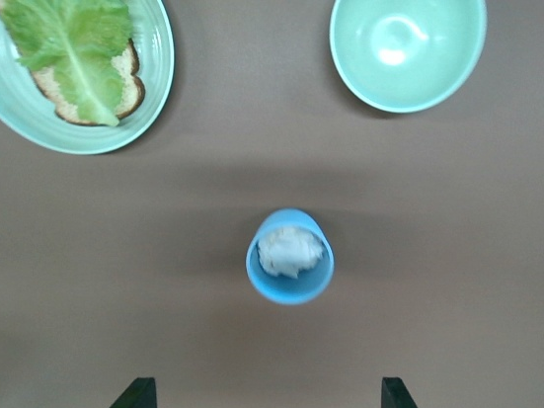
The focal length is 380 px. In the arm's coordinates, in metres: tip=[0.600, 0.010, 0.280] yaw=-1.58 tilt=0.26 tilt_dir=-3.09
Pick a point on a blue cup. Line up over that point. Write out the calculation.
Blue cup: at (285, 290)
Spot straight below the gripper: (279, 228)
Offset right in the image: about 0.005 m
Offset up in the image: about -0.059 m
Image right, in the arm's axes = (cos(yaw), sin(yaw)) = (cos(-1.58), sin(-1.58)) = (-0.009, -1.000)
Image up, in the arm's axes = (-sin(yaw), cos(yaw)) = (1.000, -0.009)
Move = offset right * image right + offset up * image up = 0.005 * (-0.009, -1.000) + (-0.059) * (1.000, -0.009) = (-0.059, -0.004) m
Target = tip + move = (0.600, 0.010) + (-0.059, -0.004) = (0.541, 0.006) m
Distance to move = sqrt((-0.059)^2 + (-0.004)^2) = 0.059 m
Lined up to begin with (within 0.02 m)? 0.059 >= 0.02, so no
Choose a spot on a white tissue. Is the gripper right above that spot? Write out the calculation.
White tissue: at (289, 251)
Spot straight below the gripper: (279, 228)
Offset right in the image: about 0.009 m
Offset up in the image: about -0.026 m
Image right, in the arm's axes = (cos(yaw), sin(yaw)) = (cos(-1.58), sin(-1.58)) = (-0.009, -1.000)
Image up, in the arm's axes = (-sin(yaw), cos(yaw)) = (1.000, -0.009)
Move = offset right * image right + offset up * image up = 0.009 * (-0.009, -1.000) + (-0.026) * (1.000, -0.009) = (-0.026, -0.009) m
Target = tip + move = (0.600, 0.010) + (-0.026, -0.009) = (0.574, 0.001) m
Distance to move = sqrt((-0.026)^2 + (-0.009)^2) = 0.028 m
Lined up (within 0.02 m)? 0.028 >= 0.02, so no
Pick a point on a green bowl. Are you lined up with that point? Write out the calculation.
Green bowl: at (404, 53)
Spot straight below the gripper: (279, 228)
Offset right in the image: about 0.127 m
Offset up in the image: about 0.159 m
Image right, in the arm's axes = (cos(yaw), sin(yaw)) = (cos(-1.58), sin(-1.58)) = (-0.009, -1.000)
Image up, in the arm's axes = (-sin(yaw), cos(yaw)) = (1.000, -0.009)
Move = offset right * image right + offset up * image up = 0.127 * (-0.009, -1.000) + 0.159 * (1.000, -0.009) = (0.158, -0.128) m
Target = tip + move = (0.600, 0.010) + (0.158, -0.128) = (0.758, -0.118) m
Distance to move = sqrt(0.158^2 + (-0.128)^2) = 0.203 m
Lined up (within 0.02 m)? 0.203 >= 0.02, so no
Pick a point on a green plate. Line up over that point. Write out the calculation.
Green plate: at (5, 84)
Spot straight below the gripper: (279, 228)
Offset right in the image: about -0.268 m
Offset up in the image: about 0.137 m
Image right, in the arm's axes = (cos(yaw), sin(yaw)) = (cos(-1.58), sin(-1.58)) = (-0.009, -1.000)
Image up, in the arm's axes = (-sin(yaw), cos(yaw)) = (1.000, -0.009)
Move = offset right * image right + offset up * image up = -0.268 * (-0.009, -1.000) + 0.137 * (1.000, -0.009) = (0.139, 0.267) m
Target = tip + move = (0.600, 0.010) + (0.139, 0.267) = (0.739, 0.277) m
Distance to move = sqrt(0.139^2 + 0.267^2) = 0.301 m
Lined up to begin with (within 0.02 m)? 0.301 >= 0.02, so no
